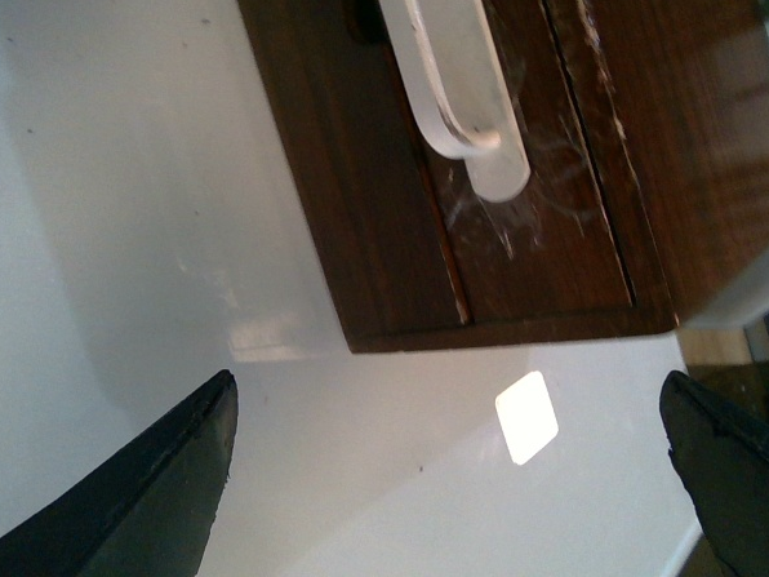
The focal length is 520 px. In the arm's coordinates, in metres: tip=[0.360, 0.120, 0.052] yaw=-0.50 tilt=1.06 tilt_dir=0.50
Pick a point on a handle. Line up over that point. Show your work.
Handle: at (494, 156)
Spot straight below the gripper: (109, 408)
Error right in the image ≈ 0.075 m
Error up in the image ≈ 0.097 m
Image right, in the arm's axes = (cos(yaw), sin(yaw)) = (cos(-0.50), sin(-0.50)) = (0.878, -0.479)
Image up, in the arm's axes = (-sin(yaw), cos(yaw)) = (0.479, 0.878)
Move = error right × image right + error up × image up = 0.075 × (0.878, -0.479) + 0.097 × (0.479, 0.878) = (0.112, 0.049) m
Target = tip + move = (0.360, 0.120) + (0.112, 0.049) = (0.472, 0.169) m
Length of the move = √(0.112² + 0.049²) = 0.122 m
Lined up to begin with (within 0.02 m)? 0.122 ≥ 0.02, so no
